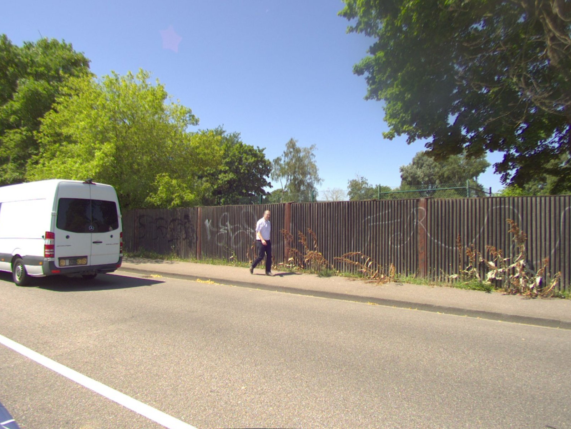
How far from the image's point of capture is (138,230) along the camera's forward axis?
8.74 metres

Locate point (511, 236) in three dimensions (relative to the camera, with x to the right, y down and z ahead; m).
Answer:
(5.01, 0.47, 8.31)

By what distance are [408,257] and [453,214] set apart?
148 cm

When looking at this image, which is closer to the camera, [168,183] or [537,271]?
[537,271]

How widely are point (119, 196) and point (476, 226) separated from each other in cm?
845

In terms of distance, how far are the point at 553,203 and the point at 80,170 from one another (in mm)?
14159

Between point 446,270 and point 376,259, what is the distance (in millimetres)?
1744

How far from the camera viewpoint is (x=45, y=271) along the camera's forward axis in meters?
7.63

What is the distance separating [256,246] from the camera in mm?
9901

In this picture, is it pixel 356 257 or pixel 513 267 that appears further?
pixel 356 257

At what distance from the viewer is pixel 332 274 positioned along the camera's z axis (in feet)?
32.6

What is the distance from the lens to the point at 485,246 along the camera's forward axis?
8515 mm

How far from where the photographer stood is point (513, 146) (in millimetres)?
14558

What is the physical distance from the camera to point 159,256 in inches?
559

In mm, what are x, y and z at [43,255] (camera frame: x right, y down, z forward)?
(-5471, 892, 7695)

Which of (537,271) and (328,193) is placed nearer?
(537,271)

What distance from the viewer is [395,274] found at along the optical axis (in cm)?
871

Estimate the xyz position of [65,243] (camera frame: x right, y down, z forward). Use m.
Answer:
(-4.67, 0.59, 7.26)

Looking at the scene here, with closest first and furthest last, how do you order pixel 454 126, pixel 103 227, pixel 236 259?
1. pixel 103 227
2. pixel 236 259
3. pixel 454 126

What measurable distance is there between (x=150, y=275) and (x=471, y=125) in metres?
13.4

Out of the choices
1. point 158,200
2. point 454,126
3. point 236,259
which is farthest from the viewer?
point 454,126

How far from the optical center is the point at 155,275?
1087cm

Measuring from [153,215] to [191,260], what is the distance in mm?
3054
